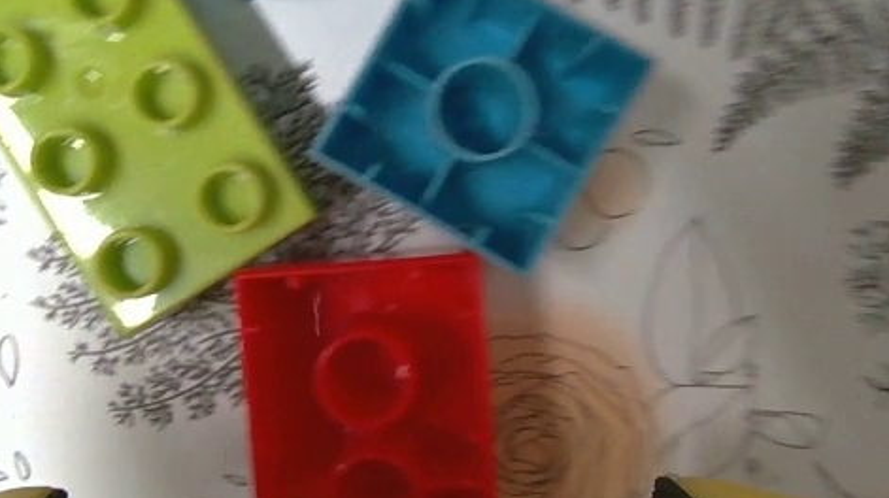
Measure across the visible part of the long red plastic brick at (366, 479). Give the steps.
Real size ~ 3.2 cm
Opposite edges: (255, 488), (494, 470)
Apparent size = sqrt((494 - 255)**2 + (488 - 470)**2) = 240 px
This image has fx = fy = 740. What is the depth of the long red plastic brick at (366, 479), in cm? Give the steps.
Distance from the camera = focal length * real size / apparent size = 740 * 3.2 / 240 = 9.9 cm
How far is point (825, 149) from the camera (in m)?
0.112
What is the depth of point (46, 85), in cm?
10.0
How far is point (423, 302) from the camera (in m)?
0.098
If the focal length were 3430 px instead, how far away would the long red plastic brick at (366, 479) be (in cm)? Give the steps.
Distance from the camera = focal length * real size / apparent size = 3430 * 3.2 / 240 = 45.7 cm
